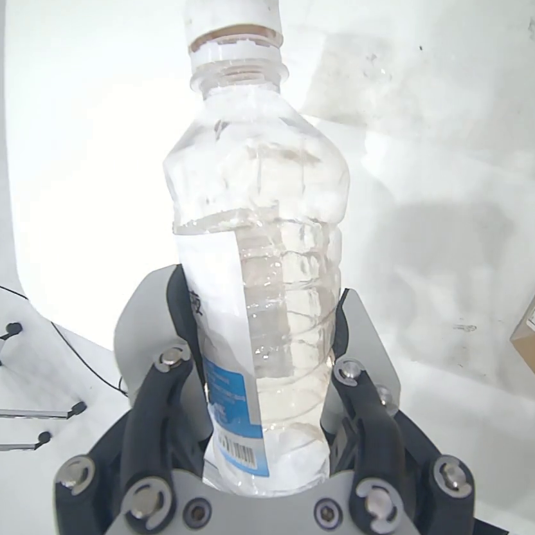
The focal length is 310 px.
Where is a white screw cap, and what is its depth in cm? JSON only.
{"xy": [232, 9], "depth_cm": 8.5}
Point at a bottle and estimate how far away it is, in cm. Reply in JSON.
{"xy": [259, 213], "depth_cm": 8.9}
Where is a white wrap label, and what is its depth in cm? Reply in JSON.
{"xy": [223, 365], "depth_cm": 10.8}
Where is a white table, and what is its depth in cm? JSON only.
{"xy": [444, 147], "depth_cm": 16.9}
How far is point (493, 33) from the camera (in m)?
0.144
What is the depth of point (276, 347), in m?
0.104
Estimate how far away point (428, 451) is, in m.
0.077
